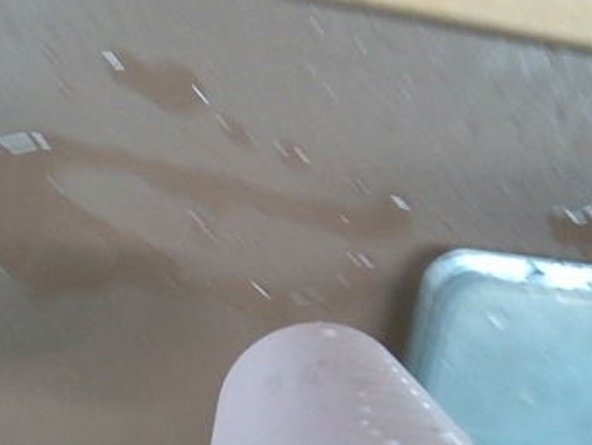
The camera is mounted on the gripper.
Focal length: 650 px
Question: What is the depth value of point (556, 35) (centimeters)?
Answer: 31 centimeters

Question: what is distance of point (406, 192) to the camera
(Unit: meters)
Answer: 0.33 meters

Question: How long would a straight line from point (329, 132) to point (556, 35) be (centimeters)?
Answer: 11 centimeters

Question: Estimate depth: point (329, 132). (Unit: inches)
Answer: 13 inches

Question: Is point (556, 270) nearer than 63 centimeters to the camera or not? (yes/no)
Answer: yes

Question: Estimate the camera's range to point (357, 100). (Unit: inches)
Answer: 12 inches

